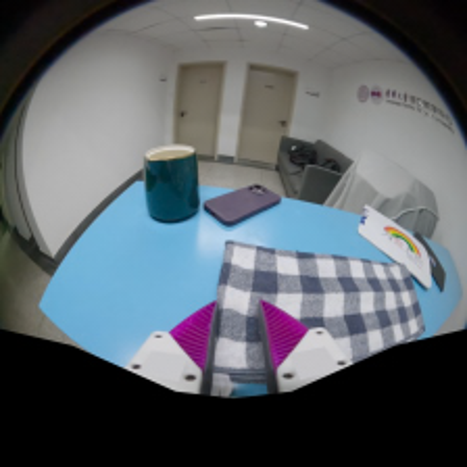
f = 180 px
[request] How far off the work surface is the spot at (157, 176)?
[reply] 88 mm.
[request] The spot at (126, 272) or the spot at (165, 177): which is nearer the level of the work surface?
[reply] The spot at (126, 272).
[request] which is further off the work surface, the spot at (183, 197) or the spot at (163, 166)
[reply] The spot at (163, 166).
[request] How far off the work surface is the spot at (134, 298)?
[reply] 0 mm.
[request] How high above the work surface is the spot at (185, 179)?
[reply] 77 mm.
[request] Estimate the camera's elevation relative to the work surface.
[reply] 192 mm.
